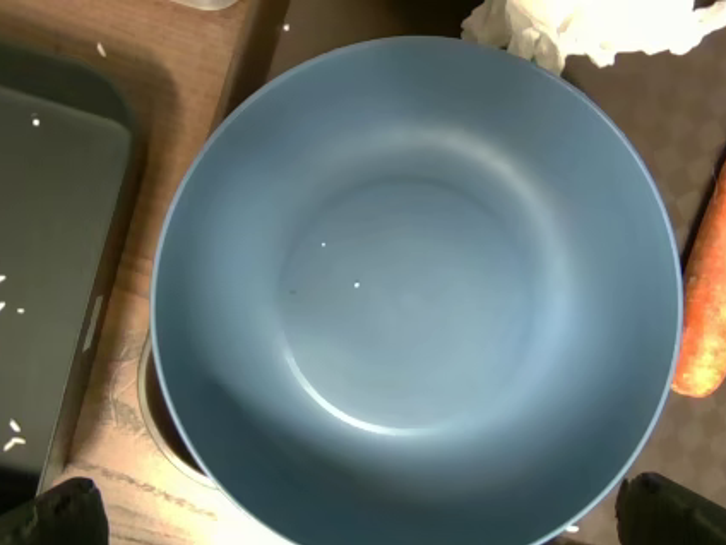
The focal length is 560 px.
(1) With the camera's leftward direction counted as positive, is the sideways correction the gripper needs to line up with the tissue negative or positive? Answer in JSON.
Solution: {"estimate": "negative"}
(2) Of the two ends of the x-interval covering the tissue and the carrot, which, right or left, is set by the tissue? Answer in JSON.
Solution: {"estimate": "left"}
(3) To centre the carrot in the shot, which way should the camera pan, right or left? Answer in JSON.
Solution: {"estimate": "right"}
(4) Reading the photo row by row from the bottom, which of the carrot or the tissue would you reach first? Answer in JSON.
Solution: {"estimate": "the carrot"}
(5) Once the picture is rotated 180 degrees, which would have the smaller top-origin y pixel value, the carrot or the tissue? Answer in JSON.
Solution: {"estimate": "the carrot"}
